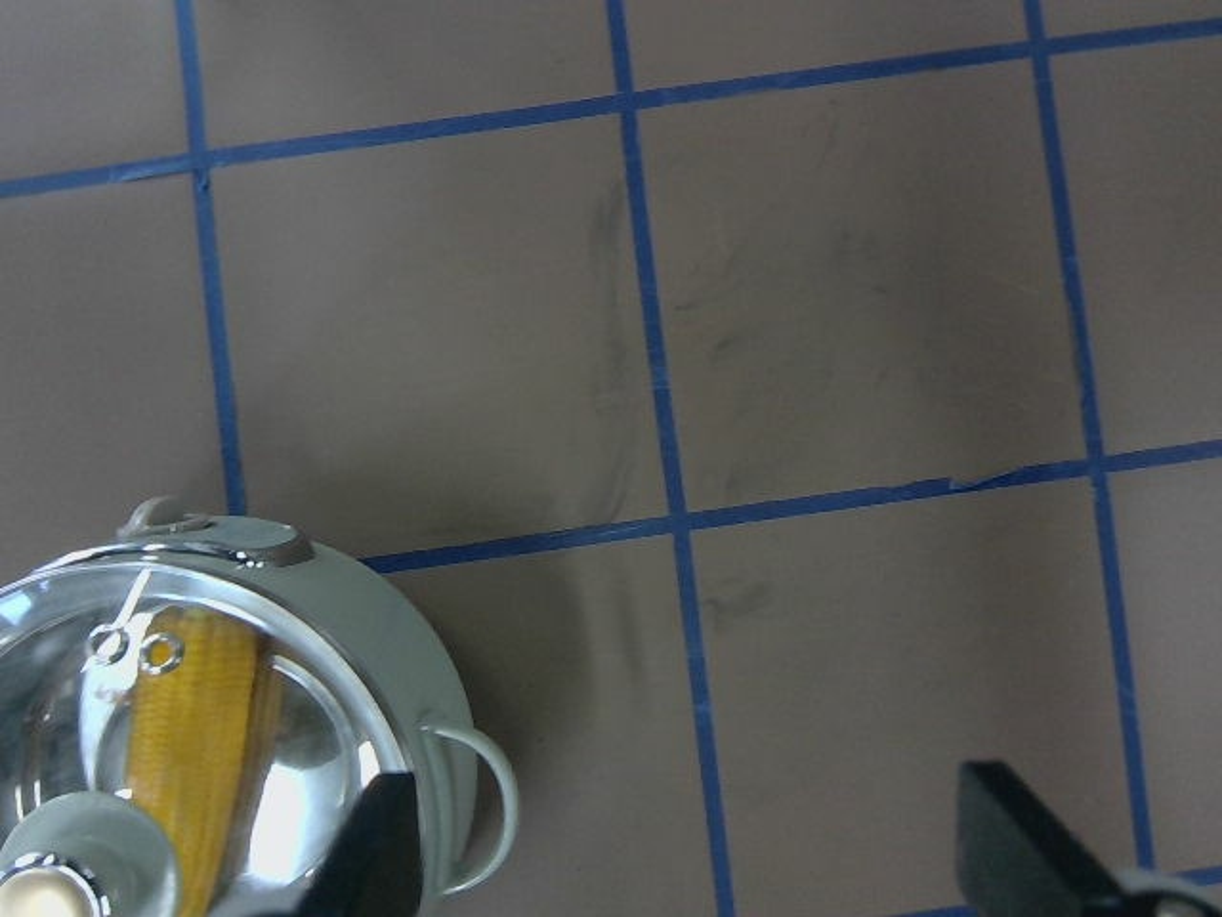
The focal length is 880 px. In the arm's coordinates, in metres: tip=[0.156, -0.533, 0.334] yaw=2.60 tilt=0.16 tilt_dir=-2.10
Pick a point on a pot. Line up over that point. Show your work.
Pot: at (411, 669)
Where the gripper would land: (641, 602)
Gap right in the image ≈ -0.105 m
Gap up in the image ≈ -0.019 m
Image right, in the arm's axes = (cos(yaw), sin(yaw)) = (cos(2.60), sin(2.60)) = (-0.857, 0.516)
Image up, in the arm's axes = (-sin(yaw), cos(yaw)) = (-0.516, -0.857)
Move = gap right · image right + gap up · image up = -0.105 · (-0.857, 0.516) + (-0.019) · (-0.516, -0.857) = (0.100, -0.038) m
Target = tip + move = (0.156, -0.533) + (0.100, -0.038) = (0.256, -0.571) m
Length of the move = √(0.100² + (-0.038)²) = 0.107 m
Lined up to begin with (within 0.02 m)? 0.107 ≥ 0.02, so no
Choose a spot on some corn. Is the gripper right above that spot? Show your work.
Corn: at (193, 726)
Where the gripper would land: (641, 602)
Gap right in the image ≈ -0.204 m
Gap up in the image ≈ -0.043 m
Image right, in the arm's axes = (cos(yaw), sin(yaw)) = (cos(2.60), sin(2.60)) = (-0.857, 0.516)
Image up, in the arm's axes = (-sin(yaw), cos(yaw)) = (-0.516, -0.857)
Move = gap right · image right + gap up · image up = -0.204 · (-0.857, 0.516) + (-0.043) · (-0.516, -0.857) = (0.197, -0.068) m
Target = tip + move = (0.156, -0.533) + (0.197, -0.068) = (0.353, -0.601) m
Length of the move = √(0.197² + (-0.068)²) = 0.208 m
Lined up (within 0.02 m)? 0.208 ≥ 0.02, so no
